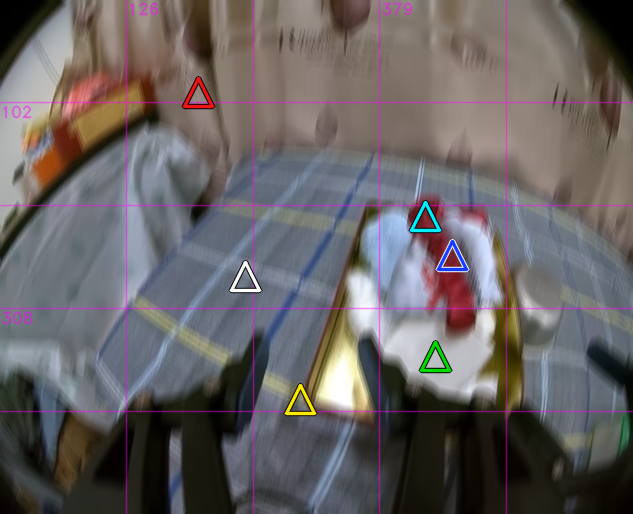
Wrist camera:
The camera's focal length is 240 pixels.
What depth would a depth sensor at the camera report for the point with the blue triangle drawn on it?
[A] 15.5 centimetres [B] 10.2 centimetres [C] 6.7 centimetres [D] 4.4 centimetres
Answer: [A] 15.5 centimetres
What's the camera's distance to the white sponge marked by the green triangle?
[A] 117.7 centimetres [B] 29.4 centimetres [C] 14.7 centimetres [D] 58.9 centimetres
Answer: [C] 14.7 centimetres
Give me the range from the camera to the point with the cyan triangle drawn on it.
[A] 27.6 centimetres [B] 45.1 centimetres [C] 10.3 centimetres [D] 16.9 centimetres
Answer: [D] 16.9 centimetres
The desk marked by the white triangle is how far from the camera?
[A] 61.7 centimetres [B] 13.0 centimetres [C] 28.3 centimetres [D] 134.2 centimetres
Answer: [C] 28.3 centimetres
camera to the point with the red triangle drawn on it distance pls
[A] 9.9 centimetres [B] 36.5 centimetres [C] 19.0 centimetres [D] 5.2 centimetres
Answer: [B] 36.5 centimetres
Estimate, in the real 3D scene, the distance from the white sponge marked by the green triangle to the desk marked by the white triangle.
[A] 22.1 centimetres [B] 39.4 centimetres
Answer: [A] 22.1 centimetres
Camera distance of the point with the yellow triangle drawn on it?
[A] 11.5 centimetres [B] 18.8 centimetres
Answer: [B] 18.8 centimetres
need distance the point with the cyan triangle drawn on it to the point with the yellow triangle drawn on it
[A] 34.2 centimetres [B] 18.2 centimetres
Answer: [B] 18.2 centimetres
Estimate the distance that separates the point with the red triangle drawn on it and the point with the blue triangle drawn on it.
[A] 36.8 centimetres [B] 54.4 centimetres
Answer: [B] 54.4 centimetres
